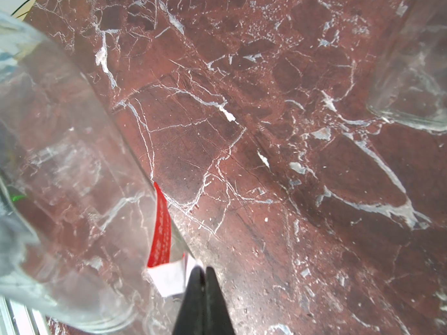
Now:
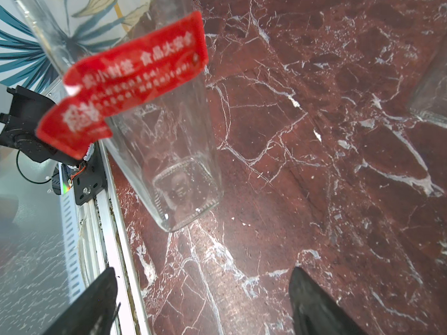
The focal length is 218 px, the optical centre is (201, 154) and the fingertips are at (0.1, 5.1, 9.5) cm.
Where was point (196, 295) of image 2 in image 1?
out of view
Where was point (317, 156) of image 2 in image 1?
[267, 189]
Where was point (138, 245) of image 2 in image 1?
out of view
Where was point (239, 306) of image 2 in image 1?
out of view
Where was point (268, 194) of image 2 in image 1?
[215, 251]
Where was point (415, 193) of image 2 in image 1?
[396, 227]
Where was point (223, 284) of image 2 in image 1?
out of view
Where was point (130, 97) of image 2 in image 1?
out of view
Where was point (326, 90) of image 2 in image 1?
[264, 93]
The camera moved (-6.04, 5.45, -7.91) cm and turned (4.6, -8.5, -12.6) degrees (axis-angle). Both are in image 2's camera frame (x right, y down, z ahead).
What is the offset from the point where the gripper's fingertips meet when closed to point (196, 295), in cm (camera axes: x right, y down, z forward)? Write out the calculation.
Match in image 1: out of view, so can't triangulate
Depth ≈ 26.5 cm
Right of the camera ≈ -0.5 cm
Down from the camera ≈ 16.0 cm
From the fingertips = (right, down, depth) - fingertips = (-0.5, 16.0, 26.5) - (0.1, 5.1, 9.5) = (-0.6, 10.9, 17.0) cm
Would closing now pinch that exact spot? no
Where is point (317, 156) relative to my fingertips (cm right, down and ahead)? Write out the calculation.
Match in image 1: (267, 189)
Lens distortion: small
Corrected for the turn = (267, 189) rotated by (-4.6, 8.5, 12.6) degrees = (293, 228)
Disparity in y = 228 - 156 = 72 px
Pixels from centre = 228 - 154 = 74 px
Depth = (focal length × move down - pixels from centre × move ahead) / disparity = (218 × 5.45 - 74 × (-7.91)) / 72 = (1188.1 - (-585.34)) / 72 = 1773.44 / 72 = 24.6 cm
Right of the camera = (x - centre x) × depth / focal length = (317 - 201) × 24.6 / 218 = 13.1 cm
Down from the camera = (y - centre y) × depth / focal length = (156 - 154) × 24.6 / 218 = 0.2 cm
From the fingertips = (right, down, depth) - fingertips = (13.1, 0.2, 24.6) - (0.1, 5.1, 9.5) = (13.0, -4.9, 15.1) cm
Would closing now pinch that exact spot? no
